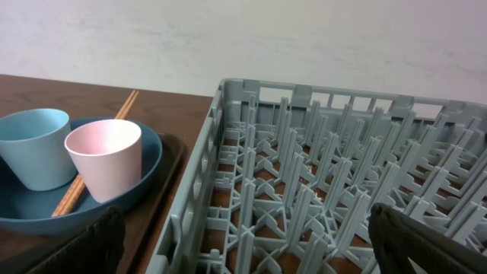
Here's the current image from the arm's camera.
The way the light blue cup at (34, 129) must go, vertically in the frame, to land at the large round blue plate at (27, 205) is down.
Horizontal move in the image needed to bring the large round blue plate at (27, 205) to the pink cup at (103, 144): right.
The photo shows the pink cup at (103, 144), relative to the brown serving tray at (17, 243), on the right.
